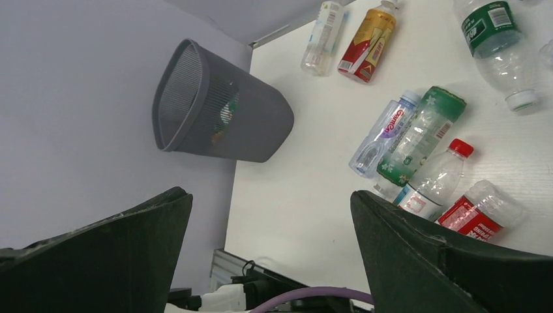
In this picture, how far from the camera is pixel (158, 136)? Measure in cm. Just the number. 71.5
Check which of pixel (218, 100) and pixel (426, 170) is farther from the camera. pixel (218, 100)
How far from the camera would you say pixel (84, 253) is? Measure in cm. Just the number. 6.7
